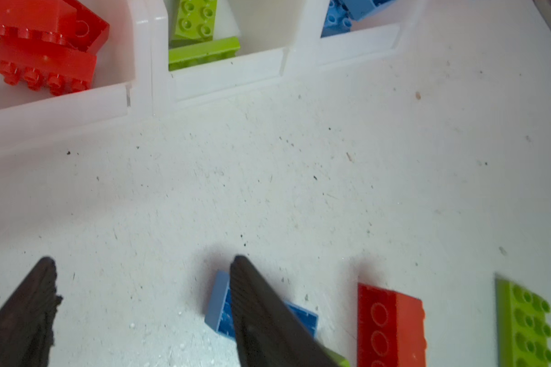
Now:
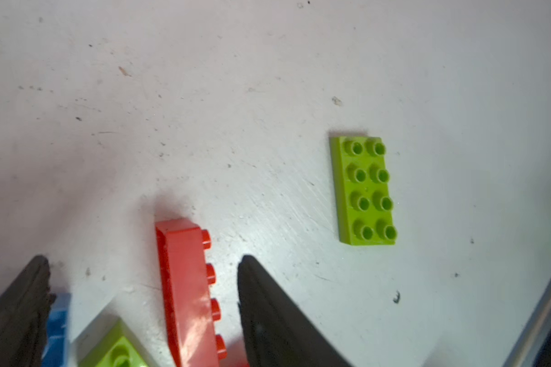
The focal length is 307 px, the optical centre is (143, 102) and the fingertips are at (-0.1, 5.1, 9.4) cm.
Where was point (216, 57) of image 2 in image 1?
[414, 175]
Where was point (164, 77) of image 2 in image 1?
[376, 174]
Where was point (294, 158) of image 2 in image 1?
[466, 282]
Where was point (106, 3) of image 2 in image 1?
[343, 104]
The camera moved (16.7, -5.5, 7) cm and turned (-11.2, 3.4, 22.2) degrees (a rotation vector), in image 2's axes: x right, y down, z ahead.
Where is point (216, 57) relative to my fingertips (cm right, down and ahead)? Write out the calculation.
In image 1: (414, 175)
Lens distortion: small
Corrected for the turn = (414, 175) rotated by (11.2, -3.4, -22.2) degrees = (381, 14)
Disparity in x = 381 - 216 = 165 px
Pixels from centre = 381 - 143 = 238 px
Depth = (focal length · move right - pixels from centre · move ahead) / disparity = (307 · 16.7 - 238 · 7) / 165 = (5126.9 - 1666) / 165 = 3460.9 / 165 = 21.0 cm
Right of the camera ≈ 5.0 cm
Down from the camera ≈ -2.8 cm
Offset = (right, down, depth) - fingertips = (5.0, -2.8, 21.0) - (-0.1, 5.1, 9.4) = (5.1, -7.9, 11.6) cm
Would closing now pinch that exact spot? no
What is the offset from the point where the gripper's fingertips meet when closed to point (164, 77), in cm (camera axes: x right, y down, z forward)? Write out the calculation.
In image 1: (376, 174)
Lens distortion: small
Corrected for the turn = (376, 174) rotated by (11.2, -3.4, -22.2) degrees = (347, 27)
Disparity in x = 347 - 164 = 183 px
Pixels from centre = 347 - 143 = 204 px
Depth = (focal length · move right - pixels from centre · move ahead) / disparity = (307 · 16.7 - 204 · 7) / 183 = (5126.9 - 1428) / 183 = 3698.9 / 183 = 20.2 cm
Right of the camera = (x - centre x) · depth / focal length = (164 - 143) · 20.2 / 307 = 1.4 cm
Down from the camera = (y - centre y) · depth / focal length = (77 - 102) · 20.2 / 307 = -1.6 cm
Offset = (right, down, depth) - fingertips = (1.4, -1.6, 20.2) - (-0.1, 5.1, 9.4) = (1.5, -6.7, 10.8) cm
Would closing now pinch that exact spot? no
